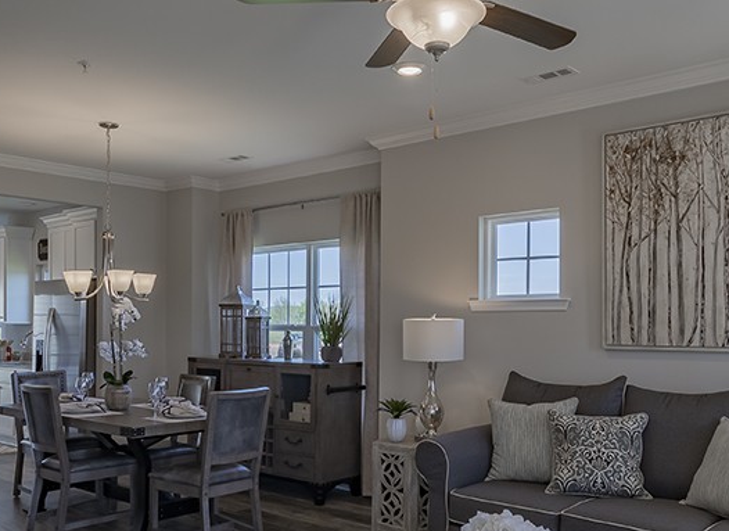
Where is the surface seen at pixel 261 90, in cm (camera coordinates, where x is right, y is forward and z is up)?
(-60, 456, 99)

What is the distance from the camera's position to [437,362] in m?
5.04

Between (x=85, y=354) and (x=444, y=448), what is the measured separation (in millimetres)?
4578

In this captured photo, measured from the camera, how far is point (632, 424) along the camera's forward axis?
3871 millimetres

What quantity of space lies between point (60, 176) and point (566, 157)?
422 cm

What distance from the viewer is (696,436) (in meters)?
3.81

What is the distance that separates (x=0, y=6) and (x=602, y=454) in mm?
3405

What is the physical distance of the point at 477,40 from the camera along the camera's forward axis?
151 inches

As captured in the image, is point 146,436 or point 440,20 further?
point 146,436

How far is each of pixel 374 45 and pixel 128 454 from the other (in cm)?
290

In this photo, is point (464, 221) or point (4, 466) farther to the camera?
point (4, 466)

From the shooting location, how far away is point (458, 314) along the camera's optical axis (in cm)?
519

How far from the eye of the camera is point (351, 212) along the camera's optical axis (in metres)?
6.10

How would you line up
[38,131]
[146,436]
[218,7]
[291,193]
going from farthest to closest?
1. [291,193]
2. [38,131]
3. [146,436]
4. [218,7]

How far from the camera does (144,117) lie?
508cm

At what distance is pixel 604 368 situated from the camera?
4.50m

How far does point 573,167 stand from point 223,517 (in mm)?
3186

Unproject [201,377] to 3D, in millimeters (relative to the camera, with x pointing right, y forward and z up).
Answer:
(-1225, 5685, -851)

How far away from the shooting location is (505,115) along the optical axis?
4.99 meters

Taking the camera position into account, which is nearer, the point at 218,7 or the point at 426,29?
the point at 426,29

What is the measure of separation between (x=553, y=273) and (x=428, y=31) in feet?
8.89

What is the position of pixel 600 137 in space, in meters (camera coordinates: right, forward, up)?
(1.36, 4.63, 0.72)

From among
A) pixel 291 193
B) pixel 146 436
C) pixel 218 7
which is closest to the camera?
pixel 218 7
